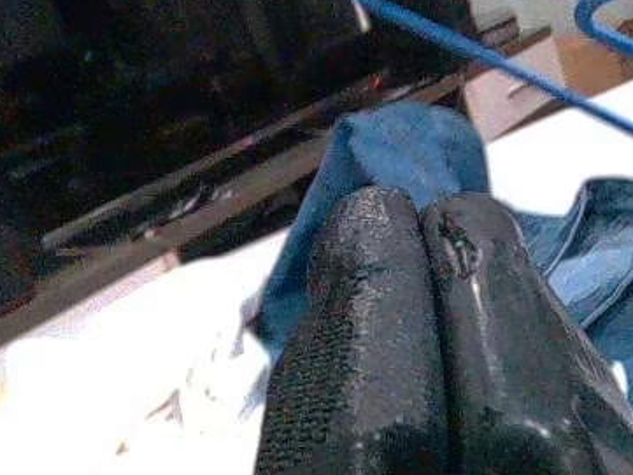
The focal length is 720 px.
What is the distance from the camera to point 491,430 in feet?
0.194

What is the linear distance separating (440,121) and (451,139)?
0.013 metres

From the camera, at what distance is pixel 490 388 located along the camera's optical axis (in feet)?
0.201

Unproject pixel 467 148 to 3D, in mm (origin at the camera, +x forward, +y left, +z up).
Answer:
(413, -89, 53)

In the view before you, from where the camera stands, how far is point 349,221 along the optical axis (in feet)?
0.279

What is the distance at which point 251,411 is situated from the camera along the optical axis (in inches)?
15.11

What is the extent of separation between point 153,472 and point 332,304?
301mm

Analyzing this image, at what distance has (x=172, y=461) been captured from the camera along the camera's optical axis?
0.347 metres

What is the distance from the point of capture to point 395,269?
74 mm

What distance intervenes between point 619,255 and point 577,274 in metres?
0.030

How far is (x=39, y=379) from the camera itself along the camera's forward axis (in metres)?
0.438

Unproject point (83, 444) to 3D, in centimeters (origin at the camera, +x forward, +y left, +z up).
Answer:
(37.7, 11.6, -10.3)

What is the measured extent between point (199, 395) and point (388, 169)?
15.7cm

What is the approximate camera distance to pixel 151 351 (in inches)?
16.78

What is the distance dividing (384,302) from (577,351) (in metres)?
0.019

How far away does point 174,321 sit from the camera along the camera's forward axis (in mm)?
451

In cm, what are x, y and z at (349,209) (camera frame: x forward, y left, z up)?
(8.9, -0.4, 0.4)

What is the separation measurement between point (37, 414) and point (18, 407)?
21 millimetres
